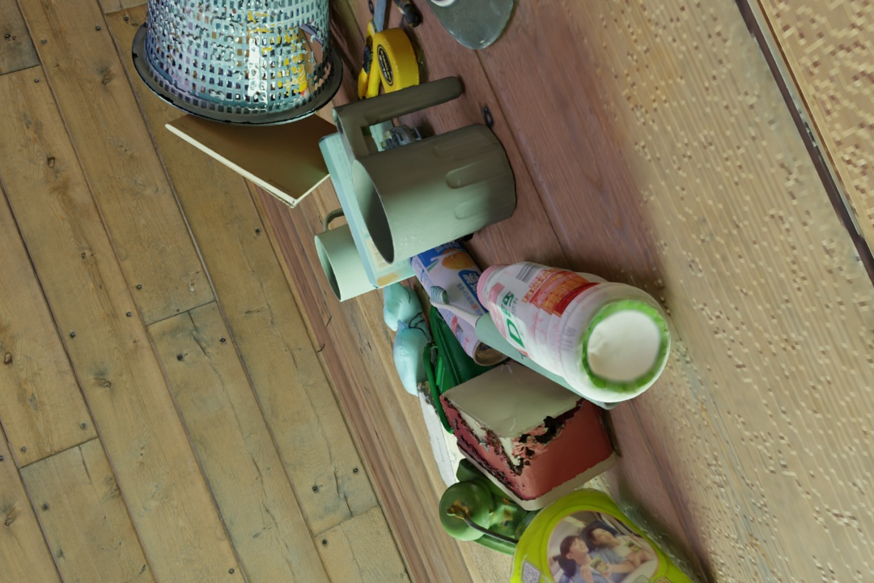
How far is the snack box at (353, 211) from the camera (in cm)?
81.0
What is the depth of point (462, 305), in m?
0.659
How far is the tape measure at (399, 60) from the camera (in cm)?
64.6
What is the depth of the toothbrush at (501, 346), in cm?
58.0
